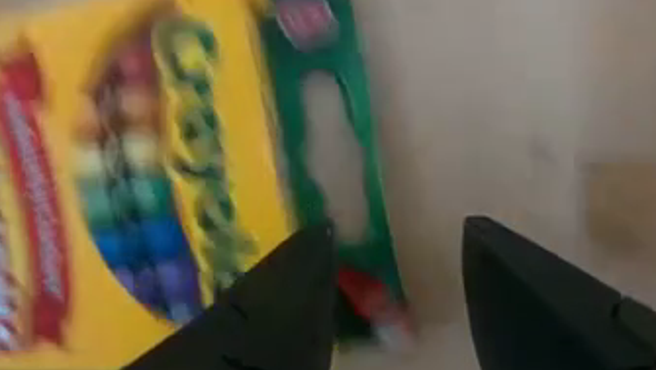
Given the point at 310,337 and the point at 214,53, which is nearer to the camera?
the point at 310,337

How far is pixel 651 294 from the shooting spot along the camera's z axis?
4.07 inches

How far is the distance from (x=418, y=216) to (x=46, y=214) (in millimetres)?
61

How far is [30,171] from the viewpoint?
0.344 feet

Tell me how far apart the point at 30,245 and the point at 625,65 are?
0.335ft

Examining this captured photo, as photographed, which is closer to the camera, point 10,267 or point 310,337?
point 310,337

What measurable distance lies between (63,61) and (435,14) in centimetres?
6.2

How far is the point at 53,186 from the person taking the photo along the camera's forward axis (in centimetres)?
10.4

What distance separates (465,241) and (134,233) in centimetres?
5.3

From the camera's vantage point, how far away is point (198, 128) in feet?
0.332

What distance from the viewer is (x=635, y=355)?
63 millimetres

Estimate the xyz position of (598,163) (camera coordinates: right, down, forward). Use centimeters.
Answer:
(4.5, -0.4, 10.4)

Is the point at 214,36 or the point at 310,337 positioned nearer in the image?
the point at 310,337

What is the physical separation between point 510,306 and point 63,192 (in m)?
0.071

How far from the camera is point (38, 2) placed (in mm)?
115

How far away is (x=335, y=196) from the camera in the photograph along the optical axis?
108 millimetres

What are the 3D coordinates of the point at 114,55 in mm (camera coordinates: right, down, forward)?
(-35, -21, 102)

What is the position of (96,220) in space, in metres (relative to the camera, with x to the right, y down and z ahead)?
(-0.037, 0.005, 0.104)

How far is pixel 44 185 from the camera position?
10.5cm

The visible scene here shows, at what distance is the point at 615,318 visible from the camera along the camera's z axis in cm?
7.1
